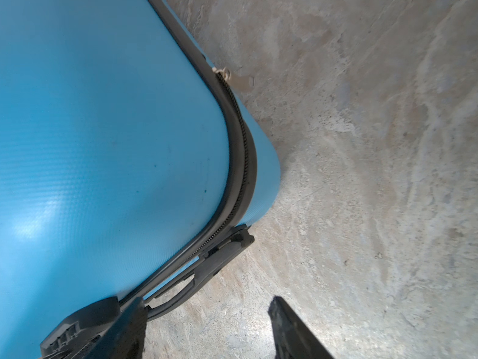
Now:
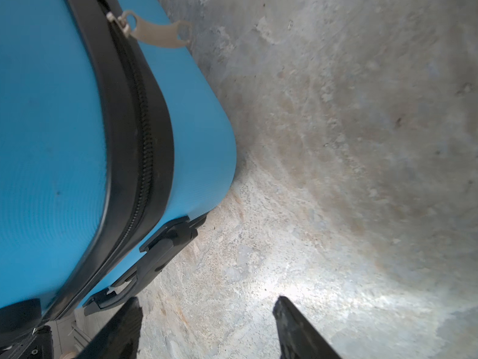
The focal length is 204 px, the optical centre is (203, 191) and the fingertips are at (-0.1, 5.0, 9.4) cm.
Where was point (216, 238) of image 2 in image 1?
[220, 309]
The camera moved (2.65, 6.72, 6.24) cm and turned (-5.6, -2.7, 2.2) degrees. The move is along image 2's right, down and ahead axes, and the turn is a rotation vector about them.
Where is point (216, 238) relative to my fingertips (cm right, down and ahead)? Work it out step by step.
Match in image 1: (220, 309)
Lens distortion: small, but non-square pixels can throw off triangulation
Estimated depth ~ 20.3 cm
Right of the camera ~ 1.2 cm
Down from the camera ~ 4.4 cm
From the fingertips = (right, down, depth) - fingertips = (1.2, 4.4, 20.3) - (-0.1, 5.0, 9.4) = (1.3, -0.6, 10.9) cm
If I closed now, would that point be between the fingertips? no
